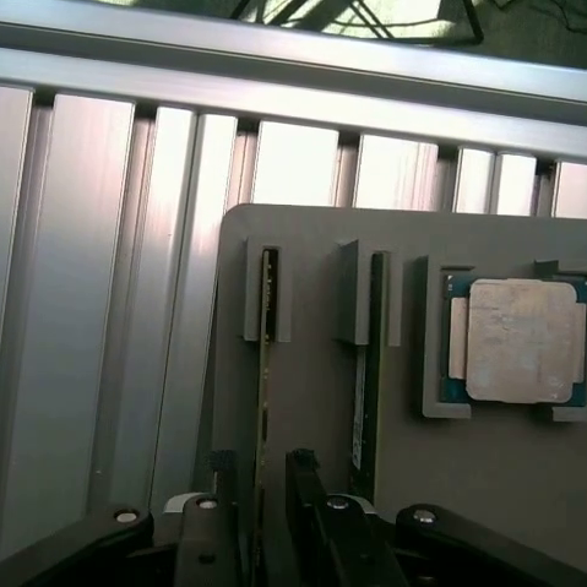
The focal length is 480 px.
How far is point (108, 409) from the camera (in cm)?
18.6
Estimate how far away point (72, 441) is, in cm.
18.5
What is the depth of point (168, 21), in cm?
18.8
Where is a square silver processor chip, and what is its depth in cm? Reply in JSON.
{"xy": [525, 329], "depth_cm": 16.9}
